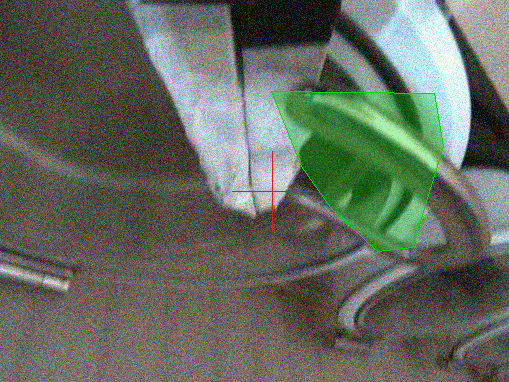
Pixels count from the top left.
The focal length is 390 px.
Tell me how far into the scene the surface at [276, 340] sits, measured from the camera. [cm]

Depth: 59.7 centimetres.

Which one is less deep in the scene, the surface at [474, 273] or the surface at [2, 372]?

The surface at [2, 372] is closer to the camera.

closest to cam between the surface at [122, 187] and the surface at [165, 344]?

That would be the surface at [122, 187].

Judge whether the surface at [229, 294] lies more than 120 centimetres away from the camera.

No.

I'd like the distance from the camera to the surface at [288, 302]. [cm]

I'd say 65.7 centimetres.

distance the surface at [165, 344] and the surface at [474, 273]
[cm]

They're about 46.6 centimetres apart.

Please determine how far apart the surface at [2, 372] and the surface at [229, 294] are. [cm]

Approximately 28.5 centimetres.

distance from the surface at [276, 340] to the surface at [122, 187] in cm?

37.8 centimetres or so.

